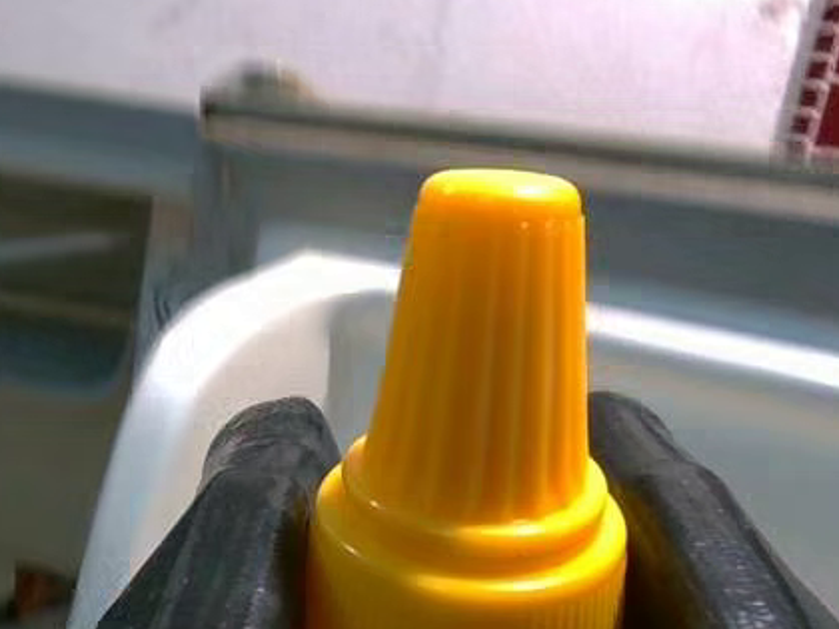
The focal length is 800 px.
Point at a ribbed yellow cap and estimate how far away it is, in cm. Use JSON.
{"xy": [470, 520], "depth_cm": 6.3}
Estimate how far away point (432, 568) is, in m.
0.064
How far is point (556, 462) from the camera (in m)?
0.064
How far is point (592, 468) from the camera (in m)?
0.070
